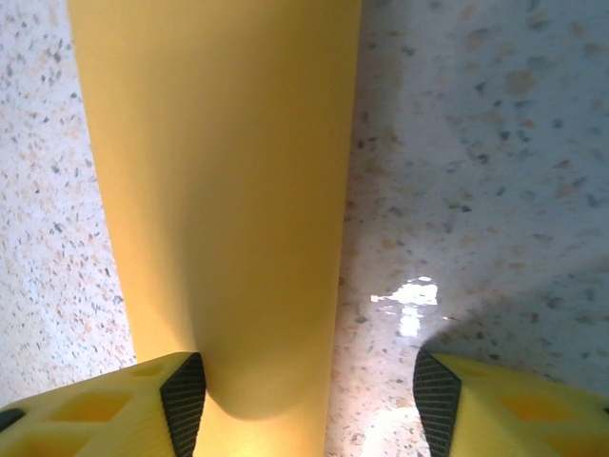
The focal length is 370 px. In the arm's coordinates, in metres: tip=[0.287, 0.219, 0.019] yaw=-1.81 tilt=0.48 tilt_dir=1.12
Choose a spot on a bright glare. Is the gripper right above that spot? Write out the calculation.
Bright glare: pixel (409, 296)
Spot straight below the gripper: (320, 358)
Offset right in the picture ≈ 0.020 m
Offset up in the picture ≈ 0.020 m
Picture right, in the arm's axes = (cos(yaw), sin(yaw)) = (cos(-1.81), sin(-1.81)) = (-0.237, -0.972)
Picture up, in the arm's axes = (-sin(yaw), cos(yaw)) = (0.972, -0.237)
Move = offset right · picture right + offset up · picture up = 0.020 · (-0.237, -0.972) + 0.020 · (0.972, -0.237) = (0.015, -0.024) m
New position = tip + move = (0.287, 0.219) + (0.015, -0.024) = (0.302, 0.195) m
Distance to move = √(0.015² + (-0.024)²) = 0.028 m
Lined up (within 0.02 m)? 0.028 ≥ 0.02, so no
